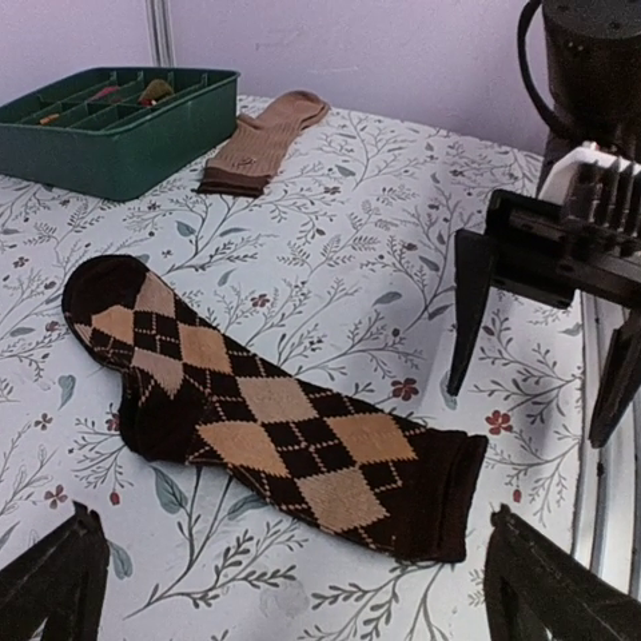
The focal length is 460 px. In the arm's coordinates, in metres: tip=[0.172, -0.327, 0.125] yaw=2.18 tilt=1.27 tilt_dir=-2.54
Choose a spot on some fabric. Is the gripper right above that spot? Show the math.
Fabric: pixel (383, 481)
Going straight down, the gripper lands at: (288, 621)
Error right in the image ~ 0.047 m
Error up in the image ~ 0.068 m
Image right, in the arm's axes = (cos(yaw), sin(yaw)) = (cos(2.18), sin(2.18)) = (-0.572, 0.820)
Image up, in the arm's axes = (-sin(yaw), cos(yaw)) = (-0.820, -0.572)
Move = error right * image right + error up * image up = 0.047 * (-0.572, 0.820) + 0.068 * (-0.820, -0.572) = (-0.083, 0.000) m
Goal = tip + move = (0.172, -0.327) + (-0.083, 0.000) = (0.089, -0.327) m
Length of the move = sqrt((-0.083)**2 + 0.000**2) = 0.083 m
Lined up (within 0.02 m)? 0.083 >= 0.02, so no
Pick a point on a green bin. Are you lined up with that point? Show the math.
Green bin: pixel (107, 147)
Going straight down, the gripper lands at: (288, 621)
Error right in the image ~ -0.176 m
Error up in the image ~ 0.359 m
Image right, in the arm's axes = (cos(yaw), sin(yaw)) = (cos(2.18), sin(2.18)) = (-0.572, 0.820)
Image up, in the arm's axes = (-sin(yaw), cos(yaw)) = (-0.820, -0.572)
Move = error right * image right + error up * image up = -0.176 * (-0.572, 0.820) + 0.359 * (-0.820, -0.572) = (-0.194, -0.350) m
Goal = tip + move = (0.172, -0.327) + (-0.194, -0.350) = (-0.022, -0.677) m
Length of the move = sqrt((-0.194)**2 + (-0.350)**2) = 0.400 m
Lined up (within 0.02 m)? 0.400 >= 0.02, so no
